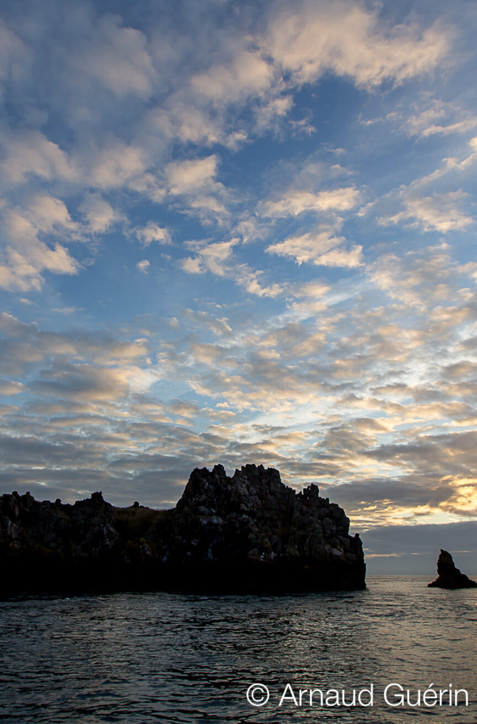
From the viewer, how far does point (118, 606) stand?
236 ft

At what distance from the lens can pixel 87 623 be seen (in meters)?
52.6

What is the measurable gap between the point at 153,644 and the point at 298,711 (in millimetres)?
22535

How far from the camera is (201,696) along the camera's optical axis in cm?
2478

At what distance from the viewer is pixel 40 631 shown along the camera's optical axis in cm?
4669

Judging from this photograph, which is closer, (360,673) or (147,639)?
(360,673)

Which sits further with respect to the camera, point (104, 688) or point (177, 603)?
point (177, 603)

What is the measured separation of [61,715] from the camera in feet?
69.6

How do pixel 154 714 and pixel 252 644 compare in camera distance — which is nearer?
pixel 154 714

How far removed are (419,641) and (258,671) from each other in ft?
76.1

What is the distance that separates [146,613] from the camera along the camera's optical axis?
63938 millimetres

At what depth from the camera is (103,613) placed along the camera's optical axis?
62125 millimetres

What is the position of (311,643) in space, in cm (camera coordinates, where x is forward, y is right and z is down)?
(4241, 695, 2693)

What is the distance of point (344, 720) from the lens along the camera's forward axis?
70.1ft

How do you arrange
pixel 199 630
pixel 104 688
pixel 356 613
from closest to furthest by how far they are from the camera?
1. pixel 104 688
2. pixel 199 630
3. pixel 356 613

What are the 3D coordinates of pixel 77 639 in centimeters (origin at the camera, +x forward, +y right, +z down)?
(4225, -1540, 2646)

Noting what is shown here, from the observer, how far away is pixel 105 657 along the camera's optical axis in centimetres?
3453

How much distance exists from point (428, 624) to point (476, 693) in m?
38.7

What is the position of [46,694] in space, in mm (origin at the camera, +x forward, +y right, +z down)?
(24656, -10711, 18487)

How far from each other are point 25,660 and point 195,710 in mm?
18333

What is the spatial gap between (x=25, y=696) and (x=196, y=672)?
1119 cm

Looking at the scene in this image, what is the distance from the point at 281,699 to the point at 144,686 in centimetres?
831

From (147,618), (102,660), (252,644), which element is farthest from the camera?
(147,618)
